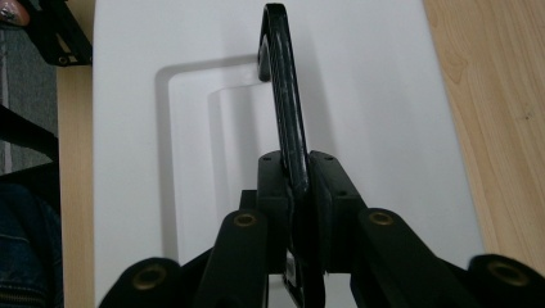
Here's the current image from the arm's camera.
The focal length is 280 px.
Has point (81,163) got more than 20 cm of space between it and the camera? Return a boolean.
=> true
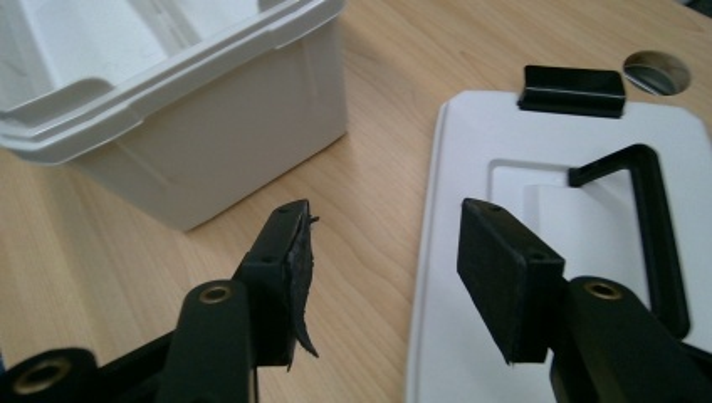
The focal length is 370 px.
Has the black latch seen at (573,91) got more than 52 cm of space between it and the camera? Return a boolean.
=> false
